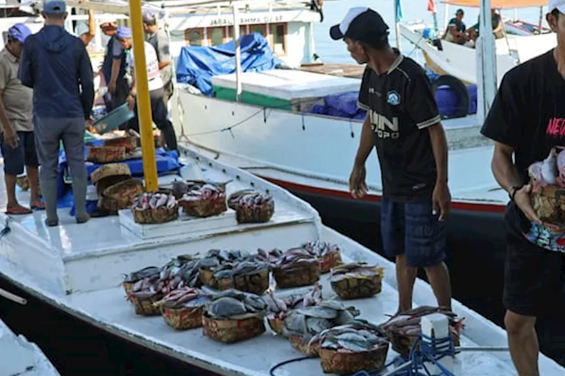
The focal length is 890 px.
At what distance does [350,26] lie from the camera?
5.12 meters

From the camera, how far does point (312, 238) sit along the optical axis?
730 cm

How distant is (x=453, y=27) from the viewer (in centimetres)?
1856

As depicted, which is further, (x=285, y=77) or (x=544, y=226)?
(x=285, y=77)

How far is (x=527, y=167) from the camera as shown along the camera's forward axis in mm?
3784

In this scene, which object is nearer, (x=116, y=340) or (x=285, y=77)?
(x=116, y=340)

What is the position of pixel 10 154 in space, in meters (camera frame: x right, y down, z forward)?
(-2.37, -0.29, 7.95)

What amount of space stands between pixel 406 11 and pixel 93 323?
171 ft

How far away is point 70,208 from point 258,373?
370 centimetres

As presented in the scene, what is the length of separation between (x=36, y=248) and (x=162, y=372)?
6.35 ft

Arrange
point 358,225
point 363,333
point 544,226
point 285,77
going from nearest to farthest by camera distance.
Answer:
point 544,226 < point 363,333 < point 358,225 < point 285,77

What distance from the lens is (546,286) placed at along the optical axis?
380 centimetres

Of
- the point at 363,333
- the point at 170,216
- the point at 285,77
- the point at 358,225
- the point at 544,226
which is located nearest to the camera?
the point at 544,226

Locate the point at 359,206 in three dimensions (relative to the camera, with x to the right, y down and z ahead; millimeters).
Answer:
(906, 212, 10457)

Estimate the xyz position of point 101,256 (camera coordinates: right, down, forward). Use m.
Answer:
(-1.34, 0.51, 6.66)

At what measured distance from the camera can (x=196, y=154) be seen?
396 inches

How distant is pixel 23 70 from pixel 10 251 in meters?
1.56

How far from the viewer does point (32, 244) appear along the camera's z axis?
7.13m

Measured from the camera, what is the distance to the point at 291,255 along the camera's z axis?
6.44m

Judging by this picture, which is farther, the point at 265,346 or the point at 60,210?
the point at 60,210

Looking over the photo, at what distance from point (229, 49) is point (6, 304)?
7890mm

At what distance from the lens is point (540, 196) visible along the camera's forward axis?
11.4 feet

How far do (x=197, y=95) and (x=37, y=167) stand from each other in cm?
523
